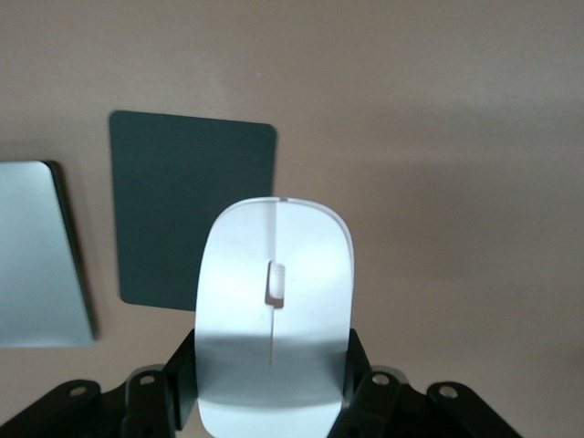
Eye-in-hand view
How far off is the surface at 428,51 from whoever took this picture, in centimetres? 30.7 centimetres.
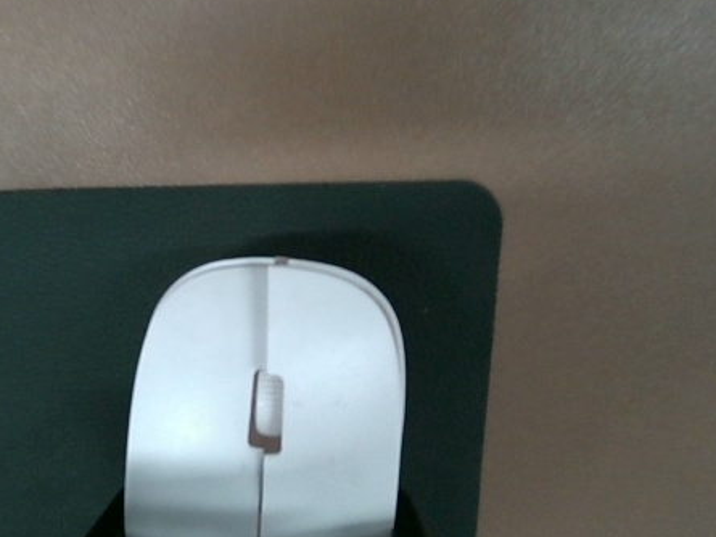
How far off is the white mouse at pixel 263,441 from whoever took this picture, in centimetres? 12.3 centimetres.
